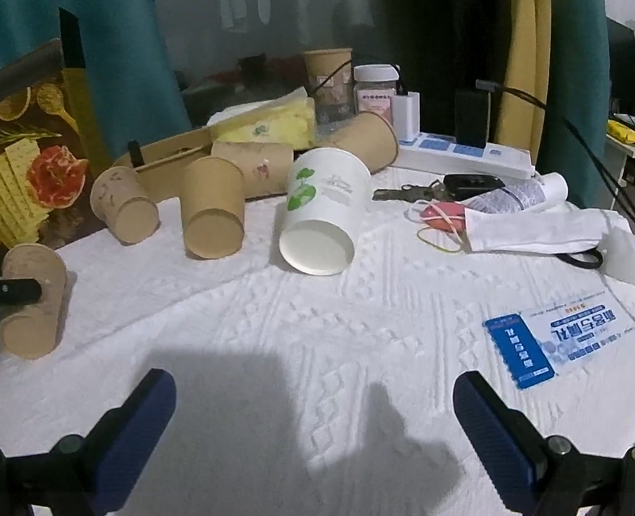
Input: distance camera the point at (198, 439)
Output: 156 millimeters
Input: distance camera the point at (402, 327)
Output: 205 millimeters
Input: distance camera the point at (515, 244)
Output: 240 millimeters
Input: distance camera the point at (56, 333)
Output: 230 millimeters
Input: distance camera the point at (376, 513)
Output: 118 millimeters
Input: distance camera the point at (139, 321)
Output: 235 millimeters
